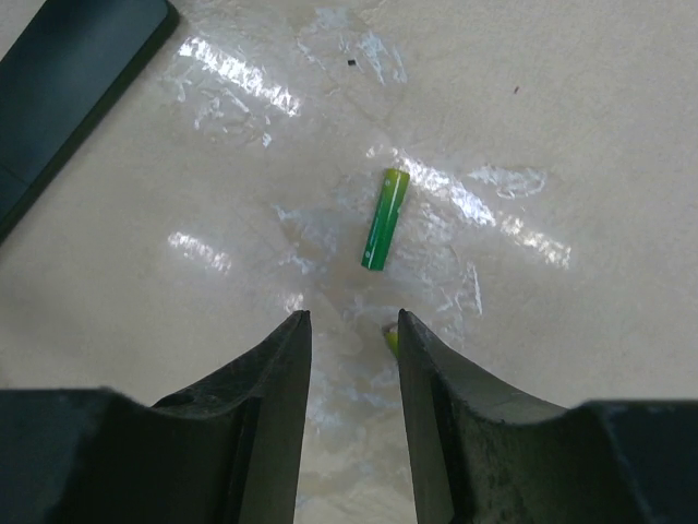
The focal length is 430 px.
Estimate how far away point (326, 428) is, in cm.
20.7
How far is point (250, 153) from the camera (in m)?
0.183
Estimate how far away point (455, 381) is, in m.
0.084
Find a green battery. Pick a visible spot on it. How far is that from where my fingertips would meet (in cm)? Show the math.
Where the fingertips would meet: pixel (353, 320), depth ≈ 14.9 cm
Green battery: pixel (396, 180), depth ≈ 17.6 cm
Forward = object depth - fingertip depth = 17.6 - 14.9 = 2.7 cm
Right of the fingertips ≈ 1.7 cm
Down from the fingertips ≈ -5.4 cm
Total distance = √(forward² + right² + down²) = √(2.7² + 1.7² + (-5.4)²) = 6.3 cm
